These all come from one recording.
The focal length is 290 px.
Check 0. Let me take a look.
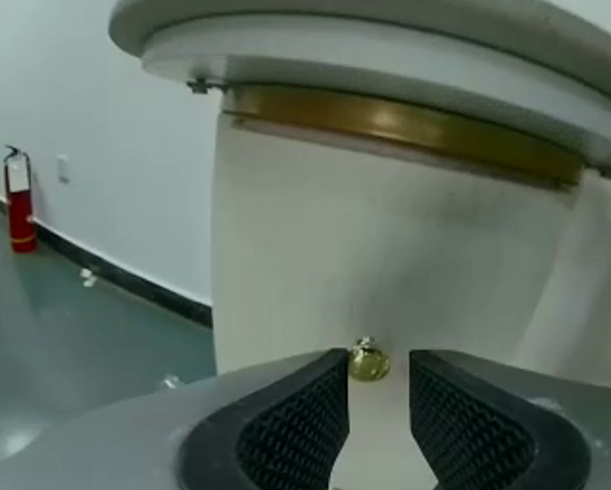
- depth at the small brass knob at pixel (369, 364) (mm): 141
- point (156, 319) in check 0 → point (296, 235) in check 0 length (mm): 1052
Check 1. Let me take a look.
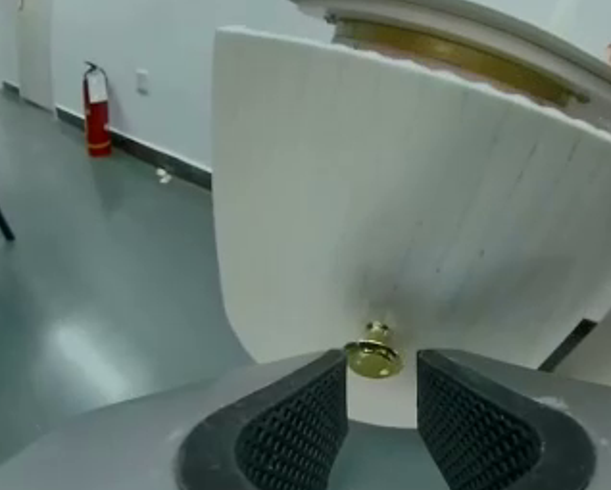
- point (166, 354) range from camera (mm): 777
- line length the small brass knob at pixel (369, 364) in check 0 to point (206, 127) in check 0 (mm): 794
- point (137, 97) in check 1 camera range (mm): 1271
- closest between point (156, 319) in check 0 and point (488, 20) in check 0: point (488, 20) in check 0
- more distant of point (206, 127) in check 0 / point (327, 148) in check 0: point (206, 127) in check 0
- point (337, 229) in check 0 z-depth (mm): 135
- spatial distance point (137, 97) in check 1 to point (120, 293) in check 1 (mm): 959
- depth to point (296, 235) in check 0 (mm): 144
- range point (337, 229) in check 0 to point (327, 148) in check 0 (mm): 38
